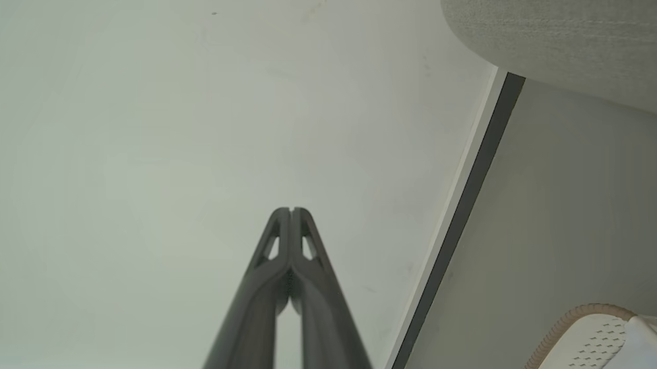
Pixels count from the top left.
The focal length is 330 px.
the spot at pixel (114, 153) z-depth: 0.593 meters
further back: the spot at pixel (340, 151) or the spot at pixel (457, 26): the spot at pixel (340, 151)
the spot at pixel (84, 87) z distance from camera: 0.533 meters
measured distance the spot at pixel (340, 151) to the spot at pixel (84, 87): 0.493 meters
